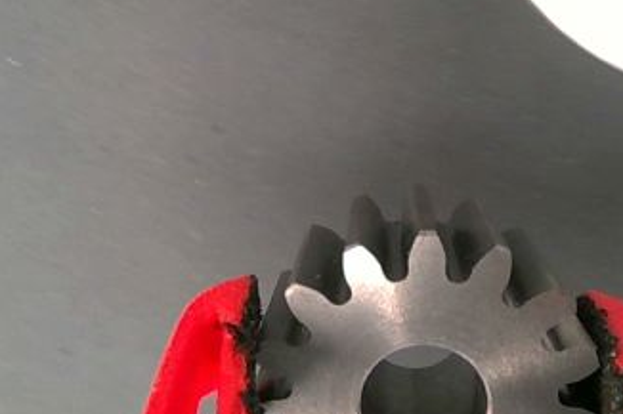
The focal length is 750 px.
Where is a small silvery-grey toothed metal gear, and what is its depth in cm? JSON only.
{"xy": [423, 346], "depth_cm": 9.4}
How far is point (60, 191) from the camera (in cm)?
18.2
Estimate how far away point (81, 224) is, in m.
0.184
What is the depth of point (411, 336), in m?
0.085
